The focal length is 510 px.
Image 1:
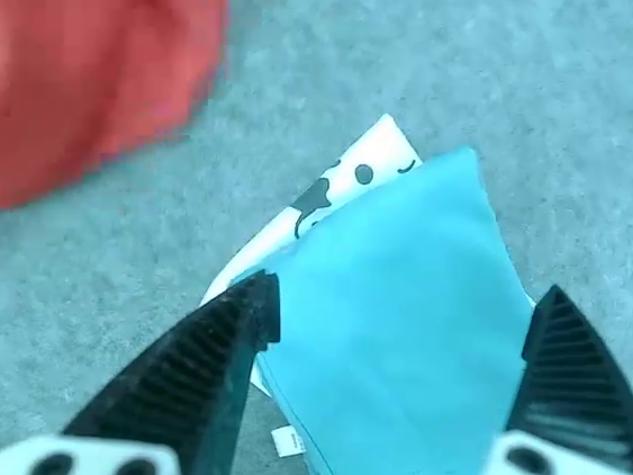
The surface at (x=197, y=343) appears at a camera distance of 10.4 centimeters.
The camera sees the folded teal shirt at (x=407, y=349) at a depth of 26.5 centimeters.
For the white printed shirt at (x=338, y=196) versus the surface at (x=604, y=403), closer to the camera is the surface at (x=604, y=403).
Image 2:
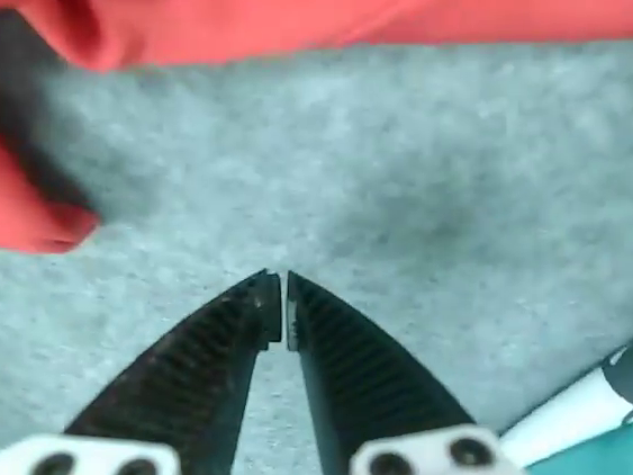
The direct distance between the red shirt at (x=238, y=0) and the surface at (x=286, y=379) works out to 12.2 centimeters.
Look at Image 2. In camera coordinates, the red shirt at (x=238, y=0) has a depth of 9.3 centimeters.
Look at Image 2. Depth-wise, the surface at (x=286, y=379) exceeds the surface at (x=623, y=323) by 2.7 centimeters.
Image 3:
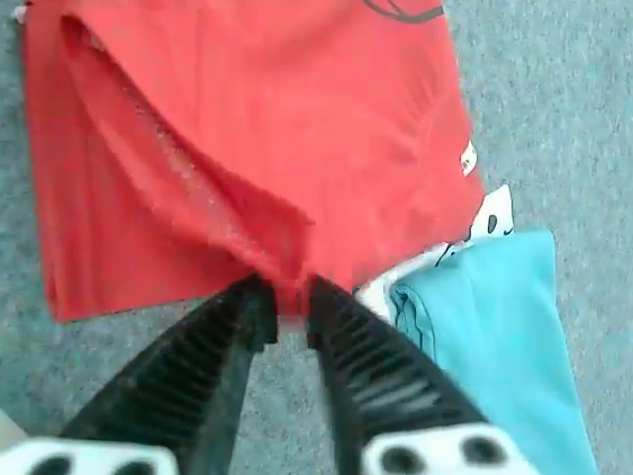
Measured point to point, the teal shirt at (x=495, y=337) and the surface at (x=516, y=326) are 2.7 centimeters apart.
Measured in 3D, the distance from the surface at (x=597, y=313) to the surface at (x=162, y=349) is 42.2 centimeters.
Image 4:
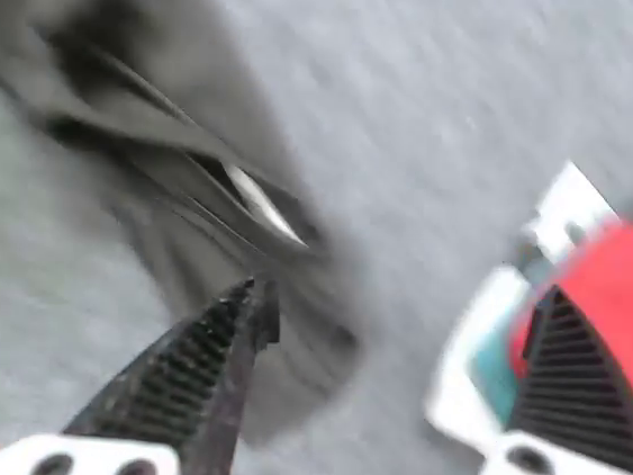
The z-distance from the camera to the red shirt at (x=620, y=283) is 23.2 centimeters.
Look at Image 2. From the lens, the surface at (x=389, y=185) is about 12.5 centimeters away.
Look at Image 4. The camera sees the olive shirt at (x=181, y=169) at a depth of 23.2 centimeters.
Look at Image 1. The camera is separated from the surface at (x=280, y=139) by 24.9 centimeters.
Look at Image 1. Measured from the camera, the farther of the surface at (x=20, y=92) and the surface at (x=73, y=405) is the surface at (x=73, y=405).
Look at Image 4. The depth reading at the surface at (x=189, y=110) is 23.4 centimeters.
